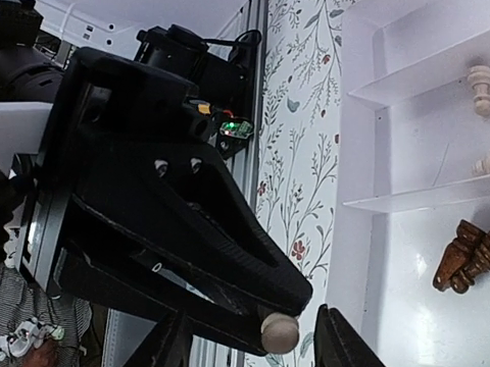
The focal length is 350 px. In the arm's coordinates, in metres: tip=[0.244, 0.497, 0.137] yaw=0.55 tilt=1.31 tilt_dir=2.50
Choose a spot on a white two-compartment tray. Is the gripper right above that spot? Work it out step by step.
White two-compartment tray: pixel (487, 2)
Spot straight below the gripper: (266, 326)
Gap right in the picture ~ 0.115 m
Gap up in the picture ~ 0.172 m
Picture right, in the arm's axes = (cos(yaw), sin(yaw)) = (cos(0.55), sin(0.55)) = (0.853, 0.523)
Picture up, in the arm's axes = (-sin(yaw), cos(yaw)) = (-0.523, 0.853)
Move = gap right * picture right + gap up * picture up = 0.115 * (0.853, 0.523) + 0.172 * (-0.523, 0.853) = (0.008, 0.207) m
Target = tip + move = (0.244, 0.497) + (0.008, 0.207) = (0.252, 0.704) m
Distance to move = sqrt(0.008**2 + 0.207**2) = 0.207 m
Lined up (within 0.02 m)? 0.207 >= 0.02, so no
